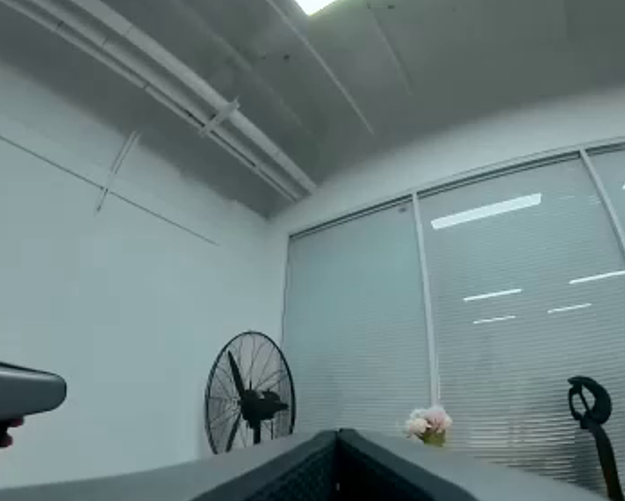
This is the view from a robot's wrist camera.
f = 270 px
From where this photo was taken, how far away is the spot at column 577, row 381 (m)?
0.63 m.

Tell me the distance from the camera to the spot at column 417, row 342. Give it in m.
1.40 m.

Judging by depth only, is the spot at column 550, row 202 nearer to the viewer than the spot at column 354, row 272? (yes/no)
Yes.

